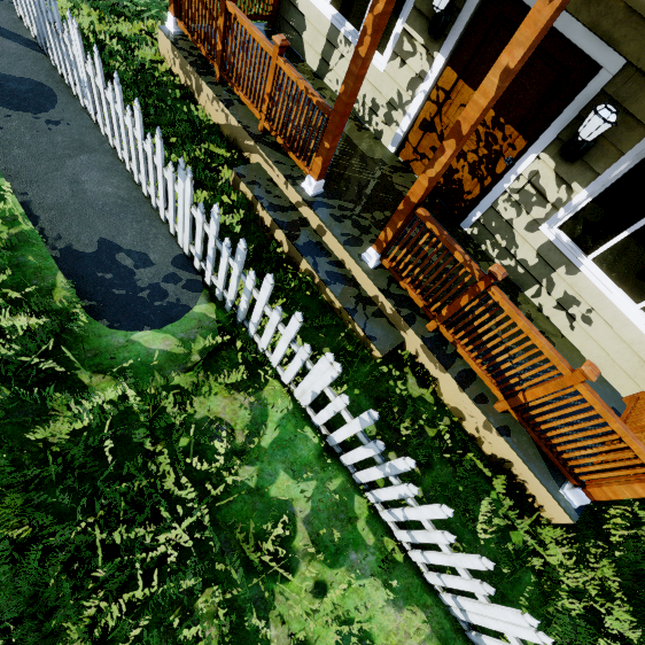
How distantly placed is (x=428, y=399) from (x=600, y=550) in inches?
86.6

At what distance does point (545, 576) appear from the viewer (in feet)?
11.9

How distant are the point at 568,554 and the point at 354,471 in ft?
7.96

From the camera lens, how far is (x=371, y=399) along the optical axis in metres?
3.96

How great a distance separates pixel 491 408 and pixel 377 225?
2.54 m

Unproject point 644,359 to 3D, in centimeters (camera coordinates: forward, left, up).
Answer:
(437, -372, -44)

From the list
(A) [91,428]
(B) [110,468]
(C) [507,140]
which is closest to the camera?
(B) [110,468]

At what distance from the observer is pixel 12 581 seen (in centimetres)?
252

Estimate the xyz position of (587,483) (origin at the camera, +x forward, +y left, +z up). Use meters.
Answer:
(3.58, -2.54, -1.56)

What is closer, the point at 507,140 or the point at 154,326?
the point at 154,326

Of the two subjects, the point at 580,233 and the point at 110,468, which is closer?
the point at 110,468

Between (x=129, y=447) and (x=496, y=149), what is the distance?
5.25 m

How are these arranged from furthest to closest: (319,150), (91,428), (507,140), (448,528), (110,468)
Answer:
1. (507,140)
2. (319,150)
3. (448,528)
4. (91,428)
5. (110,468)

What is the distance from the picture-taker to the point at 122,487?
2875 mm

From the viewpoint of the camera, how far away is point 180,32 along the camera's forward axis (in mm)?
5351

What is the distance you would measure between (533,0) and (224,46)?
137 inches

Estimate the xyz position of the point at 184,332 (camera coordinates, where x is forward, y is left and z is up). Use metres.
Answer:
(3.81, 1.46, -0.11)

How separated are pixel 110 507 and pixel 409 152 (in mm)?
5654

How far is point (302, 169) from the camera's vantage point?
4.60 m

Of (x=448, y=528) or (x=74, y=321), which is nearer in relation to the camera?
(x=74, y=321)

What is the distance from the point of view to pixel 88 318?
3546mm

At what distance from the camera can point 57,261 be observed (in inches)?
145

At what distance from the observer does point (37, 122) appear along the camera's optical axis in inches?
173
